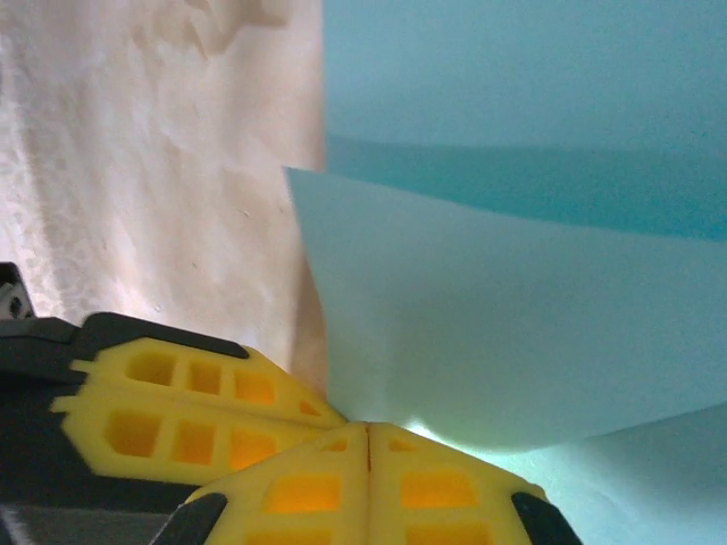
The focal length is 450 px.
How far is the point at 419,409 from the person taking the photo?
0.096m

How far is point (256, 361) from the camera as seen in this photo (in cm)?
11.7

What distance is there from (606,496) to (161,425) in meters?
0.081

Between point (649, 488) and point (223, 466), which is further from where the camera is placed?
point (223, 466)

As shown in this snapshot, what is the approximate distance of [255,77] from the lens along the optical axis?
10.6 centimetres

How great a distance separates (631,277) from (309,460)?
0.185 ft

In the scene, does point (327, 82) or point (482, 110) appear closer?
point (482, 110)

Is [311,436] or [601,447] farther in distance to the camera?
[311,436]

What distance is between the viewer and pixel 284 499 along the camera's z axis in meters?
0.072

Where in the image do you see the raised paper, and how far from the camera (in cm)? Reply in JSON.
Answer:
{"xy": [511, 341], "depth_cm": 7.6}

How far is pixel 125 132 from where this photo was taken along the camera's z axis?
6.54 inches

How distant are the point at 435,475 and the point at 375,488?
0.011 meters

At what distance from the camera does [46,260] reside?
319 mm

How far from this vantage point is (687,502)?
0.063 meters

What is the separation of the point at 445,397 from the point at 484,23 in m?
0.067

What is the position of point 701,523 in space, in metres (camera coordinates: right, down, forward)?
(0.048, 0.035, 0.063)

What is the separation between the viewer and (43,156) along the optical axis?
0.832 feet

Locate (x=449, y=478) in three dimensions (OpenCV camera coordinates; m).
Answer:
(0.014, 0.032, 0.071)
